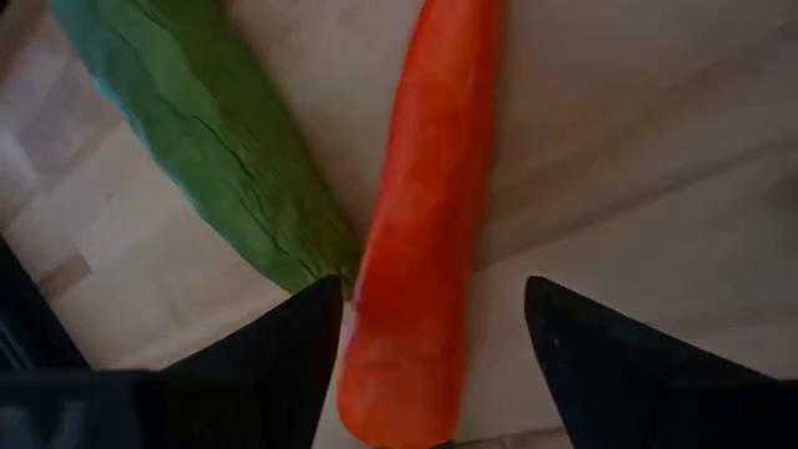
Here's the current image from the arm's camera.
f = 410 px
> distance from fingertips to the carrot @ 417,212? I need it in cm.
2.4 cm.
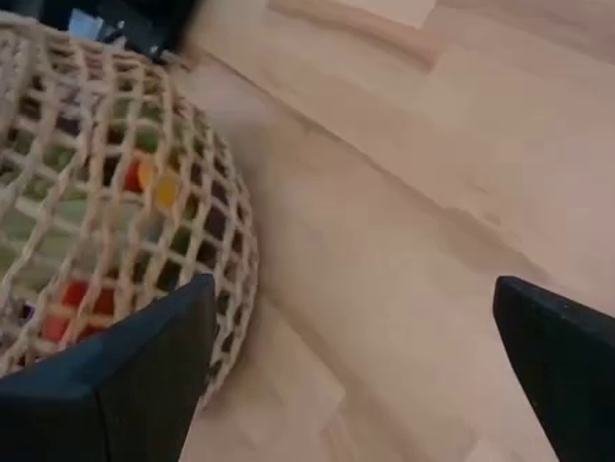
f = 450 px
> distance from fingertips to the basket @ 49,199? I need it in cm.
21.8 cm.
